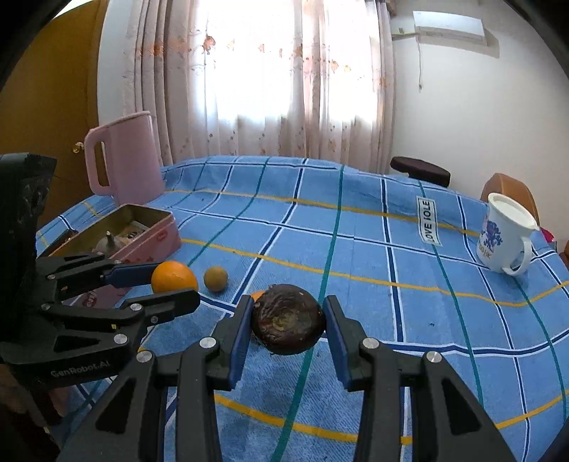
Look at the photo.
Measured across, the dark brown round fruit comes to 3.7 cm.
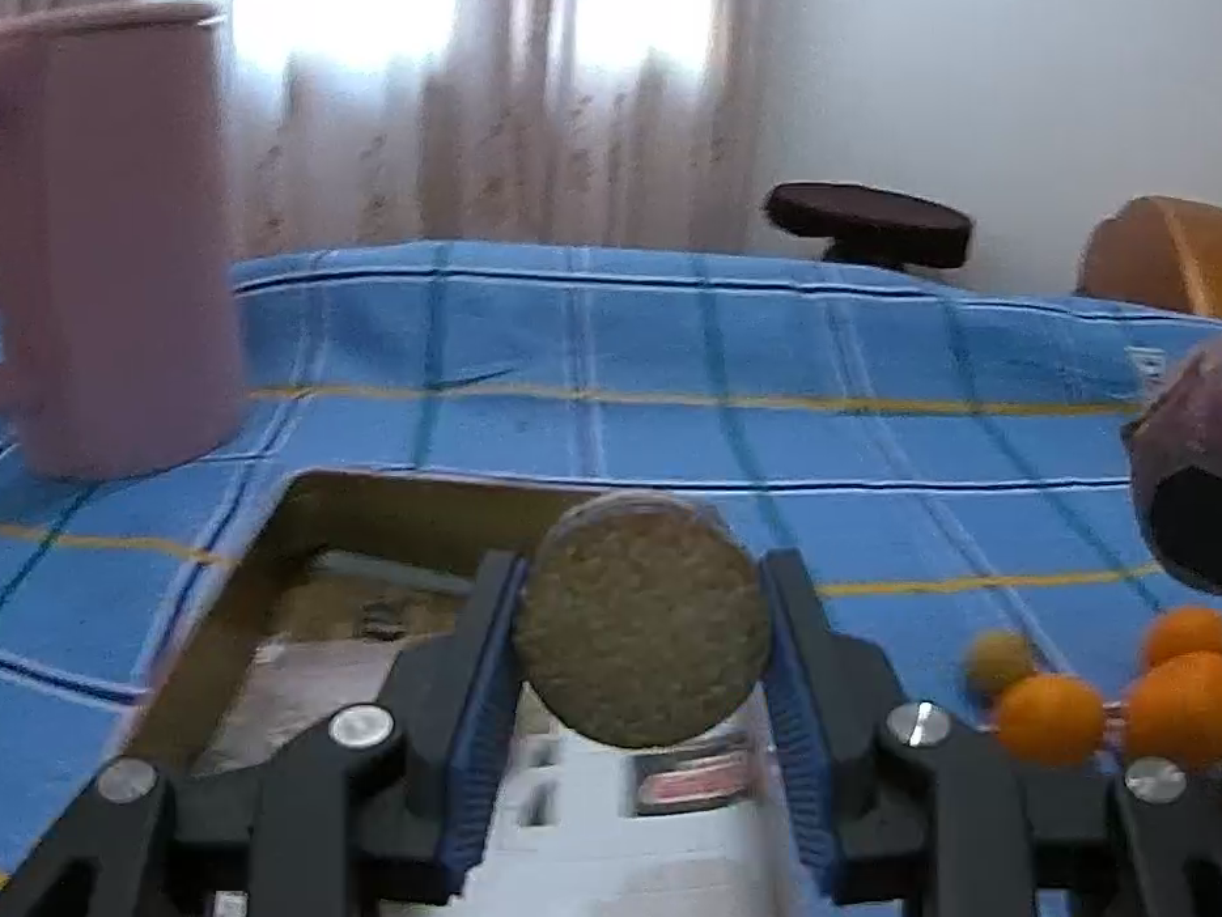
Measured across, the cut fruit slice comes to 3.3 cm.
